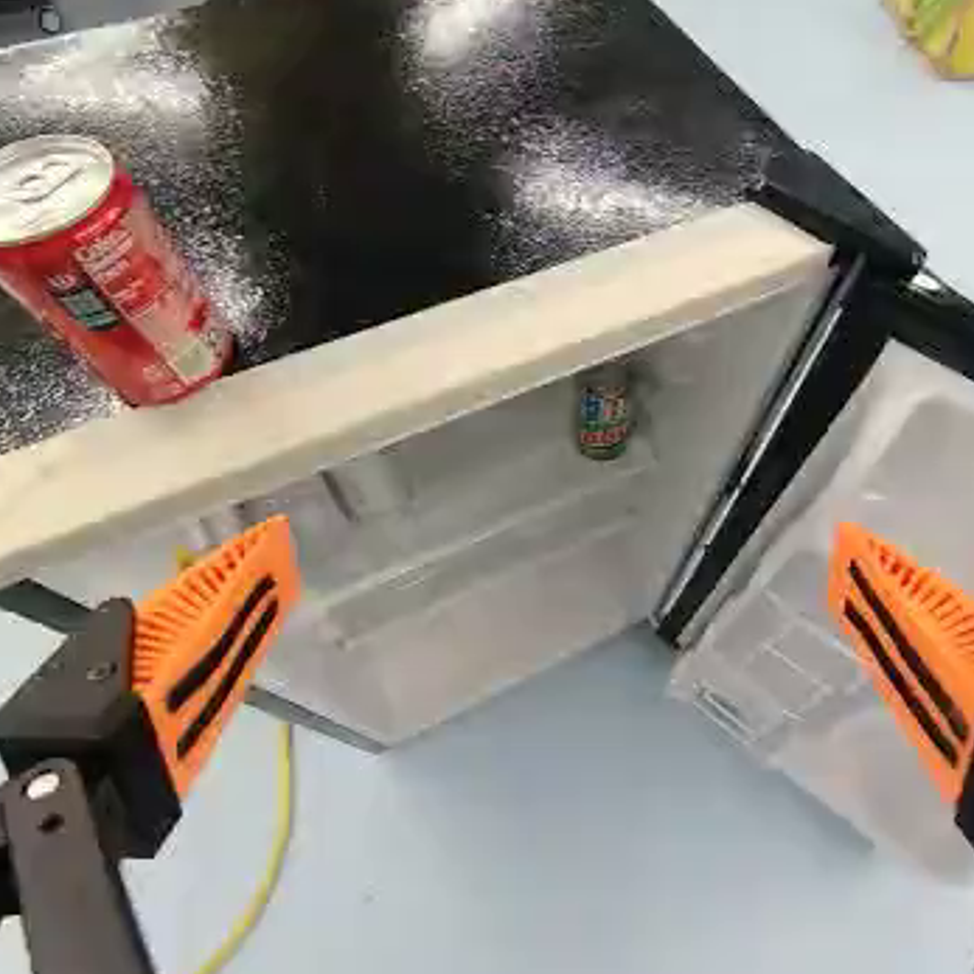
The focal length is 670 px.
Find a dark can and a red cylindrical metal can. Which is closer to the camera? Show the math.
Dark can: at (602, 391), depth ≈ 63.6 cm
Red cylindrical metal can: at (46, 211), depth ≈ 22.6 cm
Comparison: 22.6 < 63.6
Closer: red cylindrical metal can
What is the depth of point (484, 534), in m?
0.690
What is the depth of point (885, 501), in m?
0.448
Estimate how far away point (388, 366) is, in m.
0.319
